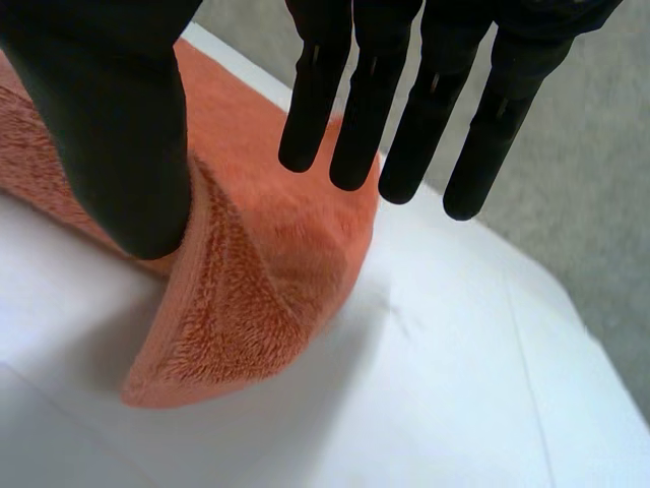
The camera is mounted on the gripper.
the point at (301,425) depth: 5.7 in
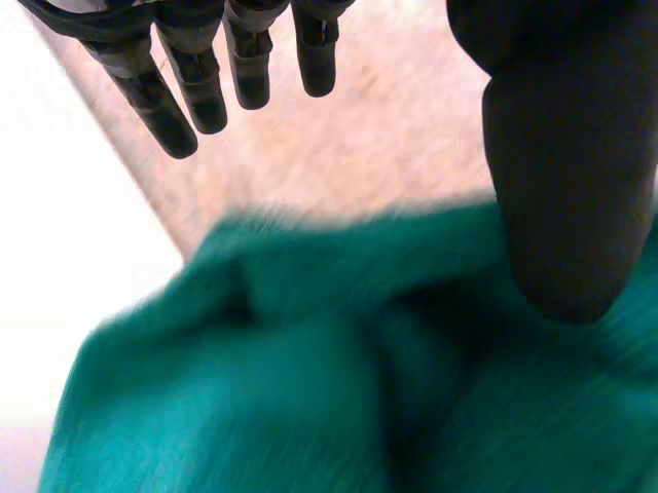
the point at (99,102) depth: 19.8 in
